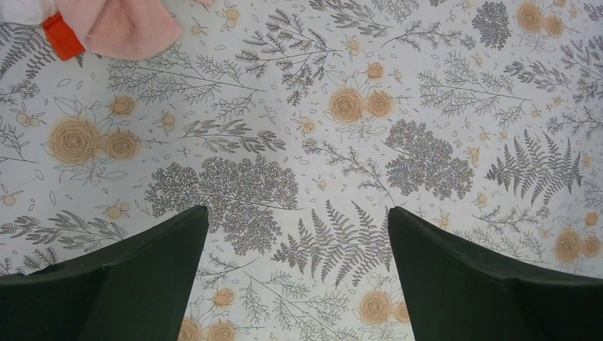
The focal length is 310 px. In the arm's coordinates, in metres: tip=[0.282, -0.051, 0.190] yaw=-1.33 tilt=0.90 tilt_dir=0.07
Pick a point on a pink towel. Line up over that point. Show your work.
Pink towel: pixel (124, 28)
Where the gripper would land: (264, 194)
Error right in the picture ≈ -0.136 m
Error up in the picture ≈ 0.160 m
Picture right, in the arm's axes = (cos(yaw), sin(yaw)) = (cos(-1.33), sin(-1.33)) = (0.238, -0.971)
Picture up, in the arm's axes = (-sin(yaw), cos(yaw)) = (0.971, 0.238)
Move = error right × picture right + error up × picture up = -0.136 × (0.238, -0.971) + 0.160 × (0.971, 0.238) = (0.123, 0.170) m
New position = tip + move = (0.282, -0.051) + (0.123, 0.170) = (0.405, 0.119) m
Length of the move = √(0.123² + 0.170²) = 0.210 m
Lined up already (within 0.02 m)? 0.210 ≥ 0.02, so no
